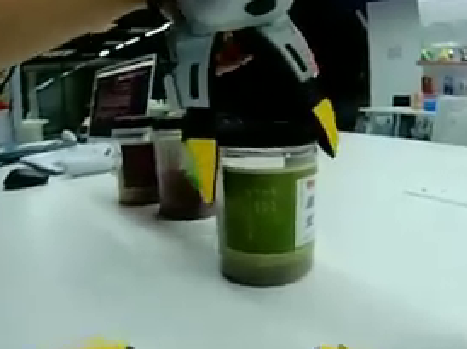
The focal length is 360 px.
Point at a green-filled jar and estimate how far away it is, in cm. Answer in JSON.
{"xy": [268, 181], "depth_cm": 24.8}
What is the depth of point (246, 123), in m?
0.252
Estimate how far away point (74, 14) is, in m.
0.270
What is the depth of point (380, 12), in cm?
489.1
